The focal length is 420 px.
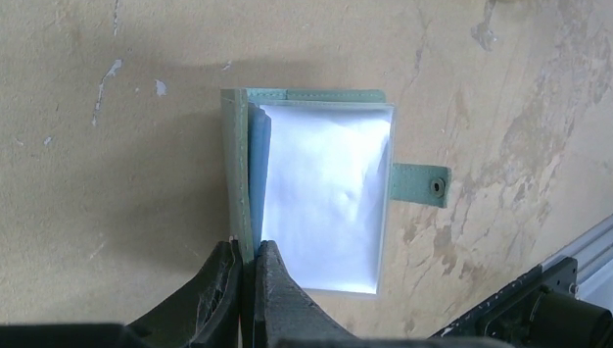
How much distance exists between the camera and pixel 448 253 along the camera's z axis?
1.199ft

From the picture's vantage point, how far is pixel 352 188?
189 millimetres

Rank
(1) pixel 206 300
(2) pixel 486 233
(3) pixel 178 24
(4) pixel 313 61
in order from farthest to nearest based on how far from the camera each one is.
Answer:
1. (2) pixel 486 233
2. (4) pixel 313 61
3. (3) pixel 178 24
4. (1) pixel 206 300

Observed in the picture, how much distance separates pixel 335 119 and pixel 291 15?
0.261 feet

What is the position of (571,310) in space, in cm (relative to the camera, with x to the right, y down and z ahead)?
(25.8, 13.3, 42.8)

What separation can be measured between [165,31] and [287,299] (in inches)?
5.74

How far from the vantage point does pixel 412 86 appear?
0.989 feet

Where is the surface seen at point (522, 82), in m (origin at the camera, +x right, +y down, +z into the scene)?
(0.195, -0.082, 0.397)

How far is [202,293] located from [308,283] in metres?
0.11

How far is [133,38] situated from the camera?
0.586 ft

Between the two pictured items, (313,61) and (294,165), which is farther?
(313,61)

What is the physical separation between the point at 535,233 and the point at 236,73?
0.40m

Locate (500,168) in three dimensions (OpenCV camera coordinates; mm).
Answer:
(176, -5, 398)

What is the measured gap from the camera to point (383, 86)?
0.926ft

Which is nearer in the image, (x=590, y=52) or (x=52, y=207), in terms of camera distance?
(x=52, y=207)

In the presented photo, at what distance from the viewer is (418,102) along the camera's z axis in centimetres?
30.9

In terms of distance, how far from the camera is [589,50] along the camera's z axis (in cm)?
47.8

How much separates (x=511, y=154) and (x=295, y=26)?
271 mm

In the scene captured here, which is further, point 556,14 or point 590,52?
point 590,52

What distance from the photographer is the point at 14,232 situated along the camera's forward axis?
0.16m

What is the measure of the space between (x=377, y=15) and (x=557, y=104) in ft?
0.92

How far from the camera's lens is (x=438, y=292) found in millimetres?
365

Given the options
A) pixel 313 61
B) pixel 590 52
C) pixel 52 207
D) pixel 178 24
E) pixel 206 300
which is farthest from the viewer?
pixel 590 52
